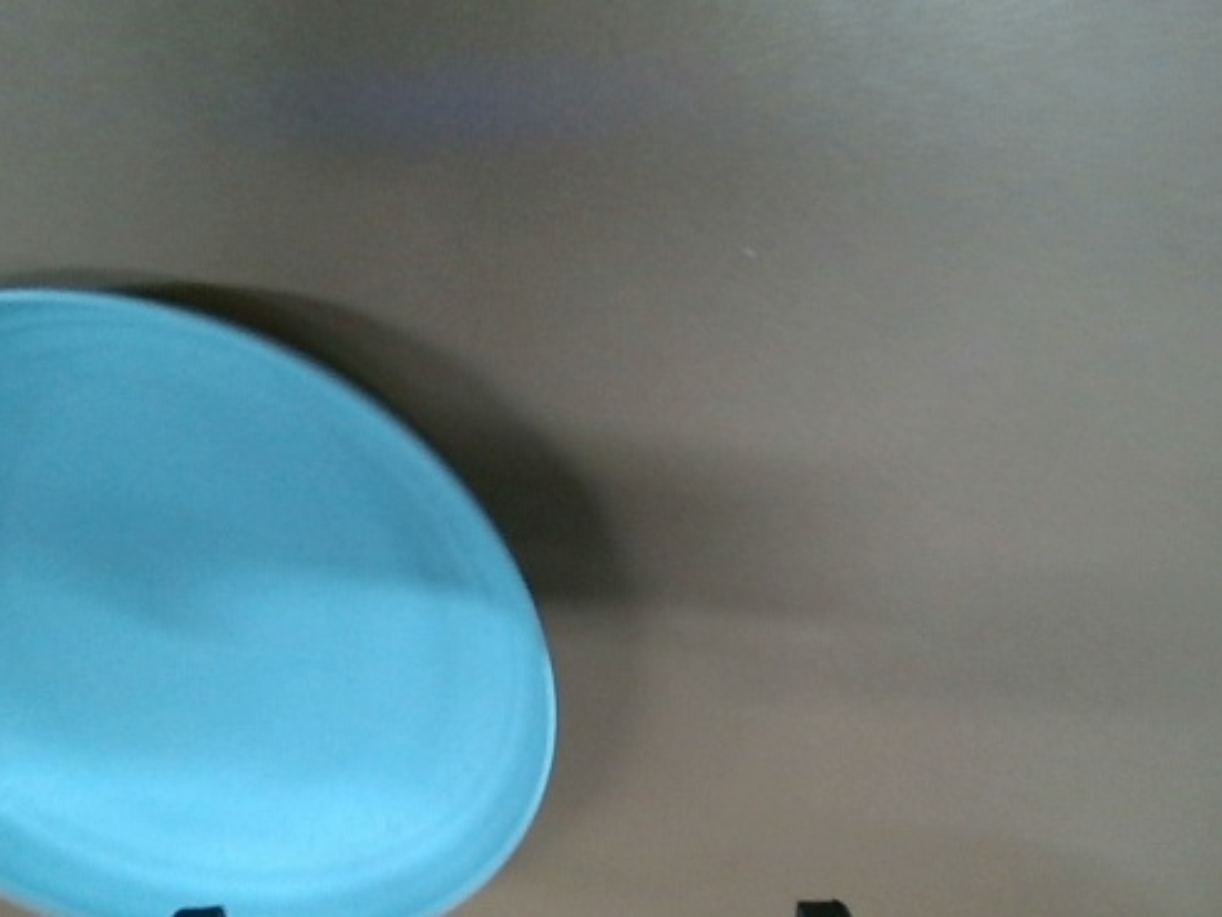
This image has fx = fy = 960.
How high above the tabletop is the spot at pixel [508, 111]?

Measured up from the tabletop, the spot at pixel [508, 111] is at 0.0 cm.

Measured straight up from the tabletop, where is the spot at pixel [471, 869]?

Relative to the tabletop, the height of the spot at pixel [471, 869] is 2.4 cm.

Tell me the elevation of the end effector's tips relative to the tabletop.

The fingertips are 9.8 cm off the tabletop.

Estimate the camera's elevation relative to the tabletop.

The lens's height over the tabletop is 20.7 cm.

